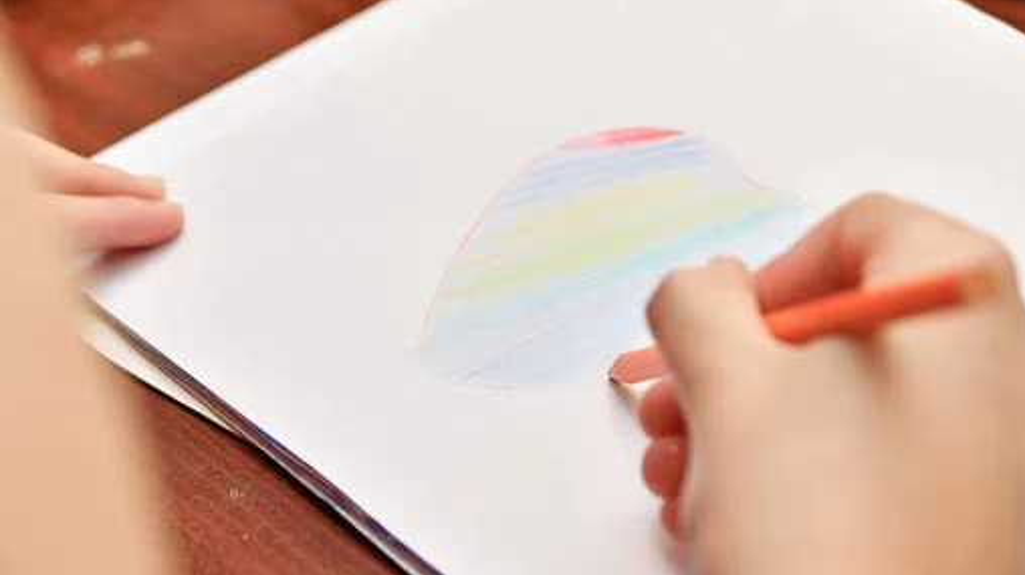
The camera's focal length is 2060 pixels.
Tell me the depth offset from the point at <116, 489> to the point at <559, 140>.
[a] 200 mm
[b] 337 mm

b

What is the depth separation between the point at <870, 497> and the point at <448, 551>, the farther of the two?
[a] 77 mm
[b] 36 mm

a

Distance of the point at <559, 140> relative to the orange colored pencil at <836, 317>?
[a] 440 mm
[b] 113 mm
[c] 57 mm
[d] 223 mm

d

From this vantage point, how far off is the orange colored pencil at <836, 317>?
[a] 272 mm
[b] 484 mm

b

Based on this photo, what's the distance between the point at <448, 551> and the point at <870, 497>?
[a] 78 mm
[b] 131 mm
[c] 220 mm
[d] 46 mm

b

